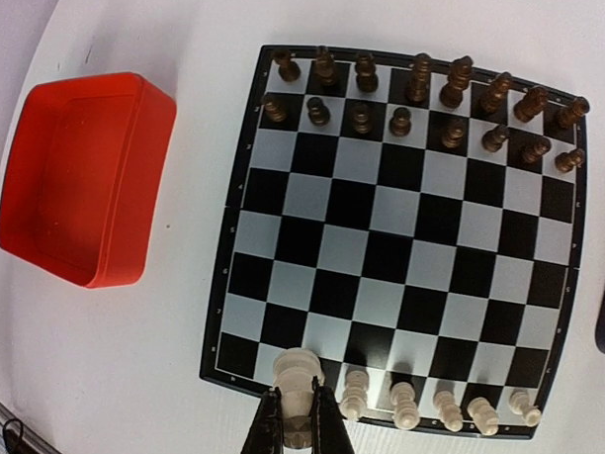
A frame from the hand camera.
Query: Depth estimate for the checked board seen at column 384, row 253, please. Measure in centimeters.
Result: 22.9 cm
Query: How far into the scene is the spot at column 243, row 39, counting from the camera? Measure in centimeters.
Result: 28.1 cm
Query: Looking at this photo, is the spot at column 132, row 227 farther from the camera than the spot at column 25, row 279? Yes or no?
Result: no
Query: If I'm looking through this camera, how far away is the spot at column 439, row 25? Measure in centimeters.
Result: 24.6 cm
